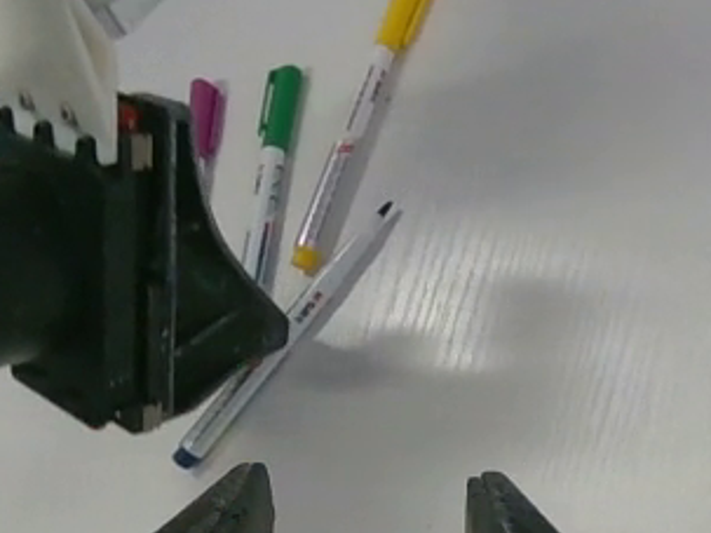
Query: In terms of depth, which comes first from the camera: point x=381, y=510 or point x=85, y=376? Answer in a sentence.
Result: The closer one is point x=85, y=376.
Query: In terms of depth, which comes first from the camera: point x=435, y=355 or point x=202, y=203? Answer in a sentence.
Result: The closer one is point x=202, y=203.
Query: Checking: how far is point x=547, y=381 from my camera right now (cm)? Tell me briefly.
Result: Somewhere near 31.1 centimetres.
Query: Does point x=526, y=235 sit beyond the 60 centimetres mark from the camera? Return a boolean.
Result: False
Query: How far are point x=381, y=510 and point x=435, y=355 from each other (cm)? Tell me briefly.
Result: Straight line: 6.0 centimetres.
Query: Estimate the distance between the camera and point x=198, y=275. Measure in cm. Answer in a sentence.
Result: The camera is 30.7 centimetres from point x=198, y=275.
